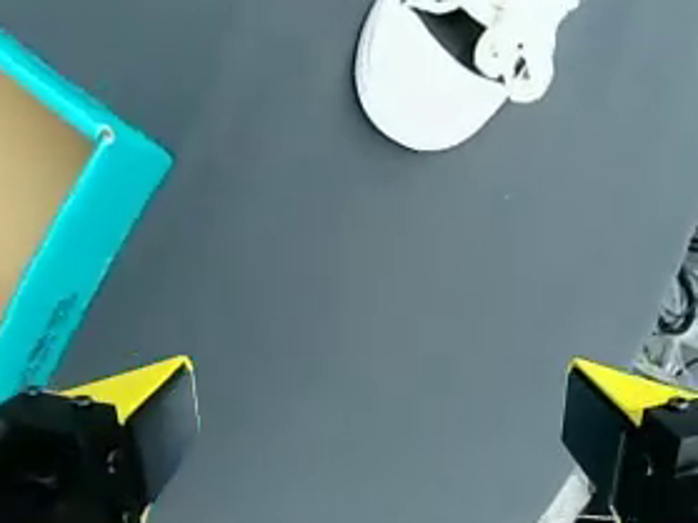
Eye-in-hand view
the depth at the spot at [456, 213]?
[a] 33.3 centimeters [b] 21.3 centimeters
[a] 33.3 centimeters
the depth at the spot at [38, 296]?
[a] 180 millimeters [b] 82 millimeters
[a] 180 millimeters
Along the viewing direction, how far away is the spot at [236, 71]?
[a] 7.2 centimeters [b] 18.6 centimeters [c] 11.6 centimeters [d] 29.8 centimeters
[d] 29.8 centimeters
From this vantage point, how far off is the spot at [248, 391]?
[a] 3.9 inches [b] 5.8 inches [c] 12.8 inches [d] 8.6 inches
[c] 12.8 inches
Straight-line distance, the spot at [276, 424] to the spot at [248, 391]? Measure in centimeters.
2.9 centimeters.
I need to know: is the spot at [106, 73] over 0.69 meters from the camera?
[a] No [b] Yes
[a] No
